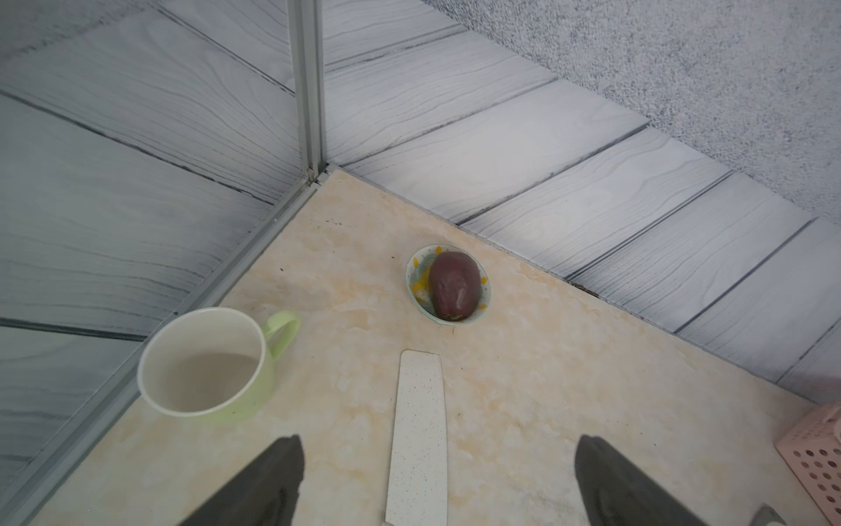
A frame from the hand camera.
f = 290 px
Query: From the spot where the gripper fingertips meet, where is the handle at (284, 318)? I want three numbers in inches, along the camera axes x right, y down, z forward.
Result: (-5.1, -0.4, 6.8)
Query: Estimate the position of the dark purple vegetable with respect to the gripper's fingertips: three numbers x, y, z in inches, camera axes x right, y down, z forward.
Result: (1.3, -2.0, 10.8)
